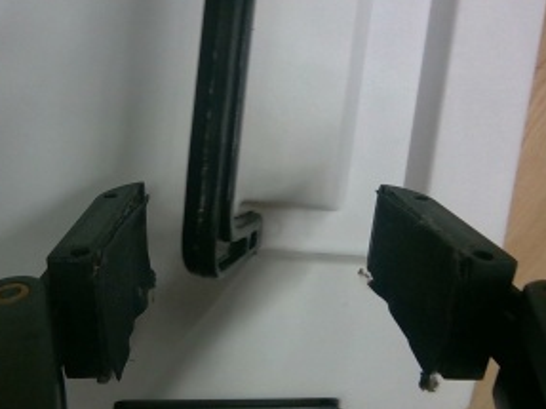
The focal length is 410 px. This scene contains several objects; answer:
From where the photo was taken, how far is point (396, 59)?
0.137 metres

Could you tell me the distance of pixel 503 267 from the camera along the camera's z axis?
0.240 ft

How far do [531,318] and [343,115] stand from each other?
81 mm

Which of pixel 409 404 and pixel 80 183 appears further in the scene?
pixel 409 404

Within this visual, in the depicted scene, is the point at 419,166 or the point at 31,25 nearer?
the point at 31,25

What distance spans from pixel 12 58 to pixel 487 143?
148 millimetres

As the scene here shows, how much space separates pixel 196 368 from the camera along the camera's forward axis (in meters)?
0.127

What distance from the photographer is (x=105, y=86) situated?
0.112 metres

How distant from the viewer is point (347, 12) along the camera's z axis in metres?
0.129

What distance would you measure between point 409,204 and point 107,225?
63 millimetres

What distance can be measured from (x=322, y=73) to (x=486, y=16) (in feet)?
0.187

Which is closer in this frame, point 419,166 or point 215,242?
point 215,242

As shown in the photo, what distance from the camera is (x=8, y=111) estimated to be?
4.09 inches

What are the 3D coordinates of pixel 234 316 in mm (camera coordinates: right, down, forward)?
(-12, 35, 129)

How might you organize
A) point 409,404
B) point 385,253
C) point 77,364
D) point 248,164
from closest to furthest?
point 77,364
point 385,253
point 248,164
point 409,404

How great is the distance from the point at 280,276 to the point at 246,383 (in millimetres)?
36

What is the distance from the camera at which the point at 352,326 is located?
0.462 ft

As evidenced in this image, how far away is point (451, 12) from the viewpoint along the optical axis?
0.449 feet

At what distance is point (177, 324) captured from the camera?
0.124m

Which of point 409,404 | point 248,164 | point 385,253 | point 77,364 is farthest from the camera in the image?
point 409,404

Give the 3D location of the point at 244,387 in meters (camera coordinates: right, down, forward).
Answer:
(-0.009, 0.058, 0.131)

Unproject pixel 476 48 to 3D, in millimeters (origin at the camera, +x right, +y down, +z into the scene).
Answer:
(64, -50, 140)
